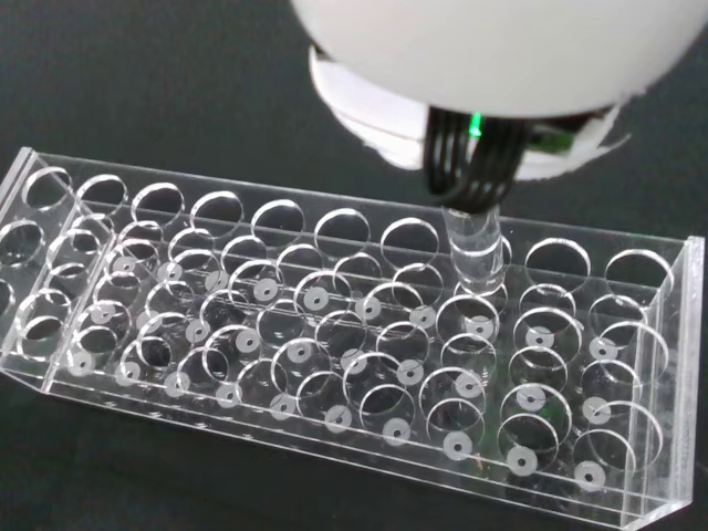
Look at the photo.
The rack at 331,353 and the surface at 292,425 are 3.3 cm apart.
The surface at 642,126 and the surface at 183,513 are 26.1 cm apart.
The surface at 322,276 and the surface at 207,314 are 5.4 cm apart.
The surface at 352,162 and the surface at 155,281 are 10.9 cm apart.
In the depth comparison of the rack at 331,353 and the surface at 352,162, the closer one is the rack at 331,353.
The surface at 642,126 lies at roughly 31.6 cm from the camera.
